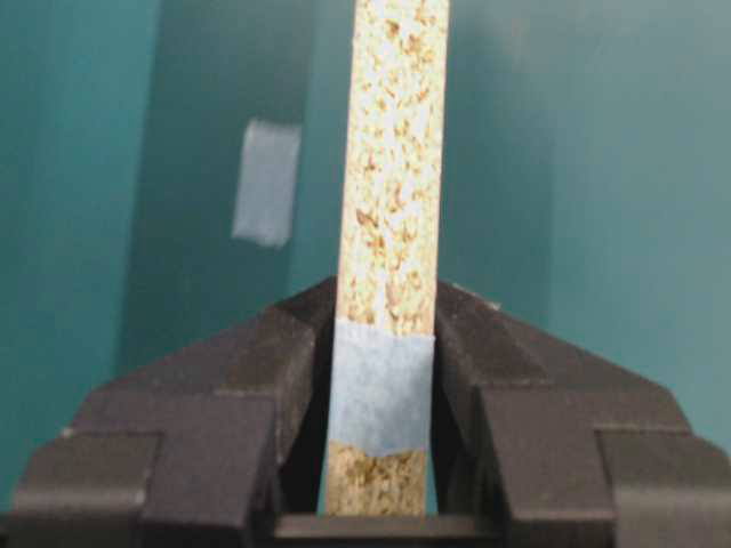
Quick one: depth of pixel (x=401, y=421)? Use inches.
4.4 inches

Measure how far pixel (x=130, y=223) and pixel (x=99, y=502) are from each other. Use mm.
175 millimetres

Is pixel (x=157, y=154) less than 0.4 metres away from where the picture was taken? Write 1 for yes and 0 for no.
1

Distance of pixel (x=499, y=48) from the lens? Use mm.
218 millimetres

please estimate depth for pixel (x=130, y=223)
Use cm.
23.1 centimetres

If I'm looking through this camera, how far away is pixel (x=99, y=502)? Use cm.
6.6 centimetres

